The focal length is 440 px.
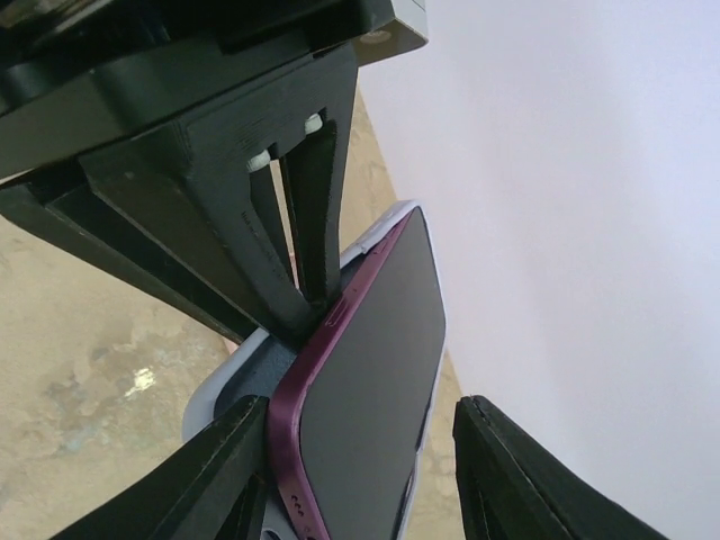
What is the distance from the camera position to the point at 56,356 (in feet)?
0.888

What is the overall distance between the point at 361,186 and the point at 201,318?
44.9 cm

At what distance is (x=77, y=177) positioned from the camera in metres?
0.085

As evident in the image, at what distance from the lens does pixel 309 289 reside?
122 millimetres

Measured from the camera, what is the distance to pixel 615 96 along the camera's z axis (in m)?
0.423

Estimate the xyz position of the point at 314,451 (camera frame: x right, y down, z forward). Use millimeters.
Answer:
(-9, 38, 91)

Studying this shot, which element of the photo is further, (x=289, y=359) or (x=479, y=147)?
(x=479, y=147)

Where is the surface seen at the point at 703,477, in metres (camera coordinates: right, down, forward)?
(0.352, 0.215, 0.447)

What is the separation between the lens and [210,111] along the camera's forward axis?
0.219 ft

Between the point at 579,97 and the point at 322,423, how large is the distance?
18.26 inches

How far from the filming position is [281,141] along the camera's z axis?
8.6 cm

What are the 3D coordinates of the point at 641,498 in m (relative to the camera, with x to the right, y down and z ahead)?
(0.315, 0.259, 0.487)

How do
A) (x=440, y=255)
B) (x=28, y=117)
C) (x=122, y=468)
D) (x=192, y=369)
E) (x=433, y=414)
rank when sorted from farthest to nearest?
1. (x=440, y=255)
2. (x=433, y=414)
3. (x=192, y=369)
4. (x=122, y=468)
5. (x=28, y=117)

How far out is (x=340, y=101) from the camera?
0.105 m

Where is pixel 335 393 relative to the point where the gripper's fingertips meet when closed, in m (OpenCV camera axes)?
(-0.006, -0.004, 0.008)

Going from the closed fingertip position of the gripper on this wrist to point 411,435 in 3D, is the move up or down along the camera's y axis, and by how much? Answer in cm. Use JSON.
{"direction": "down", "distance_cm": 2.7}

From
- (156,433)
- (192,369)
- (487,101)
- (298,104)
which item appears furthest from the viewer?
(487,101)

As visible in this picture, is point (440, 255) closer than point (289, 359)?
No

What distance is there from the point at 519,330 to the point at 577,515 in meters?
0.512

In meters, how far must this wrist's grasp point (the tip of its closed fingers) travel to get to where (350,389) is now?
0.016

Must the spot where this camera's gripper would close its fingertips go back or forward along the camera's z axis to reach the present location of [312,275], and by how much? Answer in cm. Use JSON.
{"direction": "forward", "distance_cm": 2.5}

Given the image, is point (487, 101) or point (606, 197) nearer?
point (606, 197)

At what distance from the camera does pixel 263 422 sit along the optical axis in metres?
0.088

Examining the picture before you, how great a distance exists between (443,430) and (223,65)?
21.53 inches

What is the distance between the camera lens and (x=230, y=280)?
0.089 metres

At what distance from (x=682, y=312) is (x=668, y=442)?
0.145 meters

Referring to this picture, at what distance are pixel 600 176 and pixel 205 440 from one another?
478 mm
